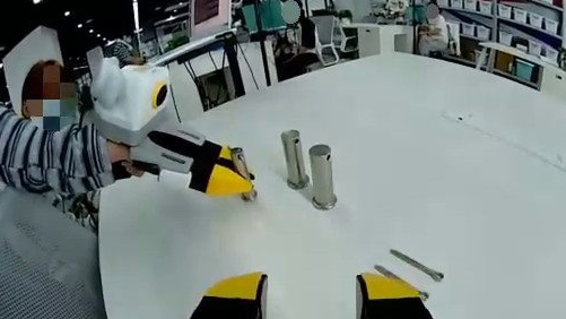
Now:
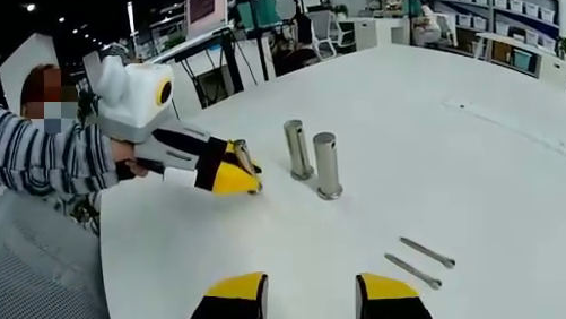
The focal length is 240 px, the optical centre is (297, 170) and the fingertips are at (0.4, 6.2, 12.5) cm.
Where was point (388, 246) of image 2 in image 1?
[378, 257]
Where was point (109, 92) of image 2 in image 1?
[105, 94]
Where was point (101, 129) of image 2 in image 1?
[97, 130]
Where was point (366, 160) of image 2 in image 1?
[362, 170]
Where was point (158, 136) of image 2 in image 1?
[154, 138]
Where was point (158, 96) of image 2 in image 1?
[154, 100]
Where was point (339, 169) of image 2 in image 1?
[333, 180]
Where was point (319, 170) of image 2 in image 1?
[314, 180]
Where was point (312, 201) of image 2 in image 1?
[306, 210]
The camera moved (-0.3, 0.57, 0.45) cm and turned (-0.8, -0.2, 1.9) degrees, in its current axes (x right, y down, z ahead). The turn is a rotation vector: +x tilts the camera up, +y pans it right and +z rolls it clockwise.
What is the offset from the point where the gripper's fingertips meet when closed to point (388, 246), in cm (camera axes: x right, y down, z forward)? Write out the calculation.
Same point in image 1: (378, 257)
Lens distortion: small
With the camera's turn undone = (378, 257) rotated by (0.8, 0.2, -1.9) degrees = (381, 251)
Disparity in x = 381 - 388 = -7 px, too small to triangulate
Depth by eye ≈ 18.1 cm
Right of the camera ≈ 7.5 cm
Down from the camera ≈ 6.2 cm
Offset = (right, down, depth) - fingertips = (7.5, 6.2, 18.1) - (0.4, 6.2, 12.5) = (7.1, 0.0, 5.6) cm
If I closed now, would that point be between the fingertips? no
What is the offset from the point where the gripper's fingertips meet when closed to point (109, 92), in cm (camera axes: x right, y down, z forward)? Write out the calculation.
Same point in image 1: (105, 94)
Lens distortion: too large to triangulate
Depth by eye ≈ 14.7 cm
Right of the camera ≈ -15.9 cm
Down from the camera ≈ -6.6 cm
Offset = (right, down, depth) - fingertips = (-15.9, -6.6, 14.7) - (0.4, 6.2, 12.5) = (-16.3, -12.8, 2.2) cm
If I closed now, would that point be between the fingertips? no
